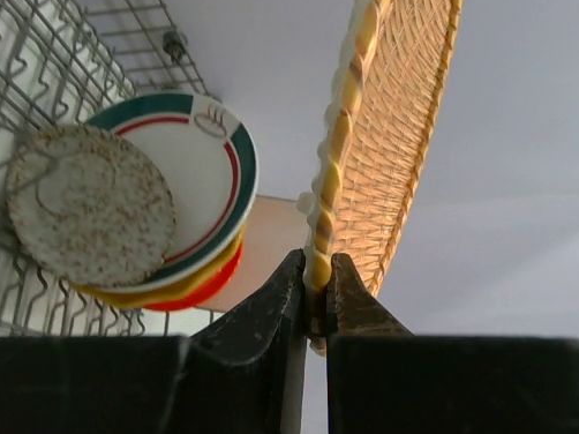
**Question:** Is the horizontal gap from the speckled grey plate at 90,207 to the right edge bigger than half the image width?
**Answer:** yes

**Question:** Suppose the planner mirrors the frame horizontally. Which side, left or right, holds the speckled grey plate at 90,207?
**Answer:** right

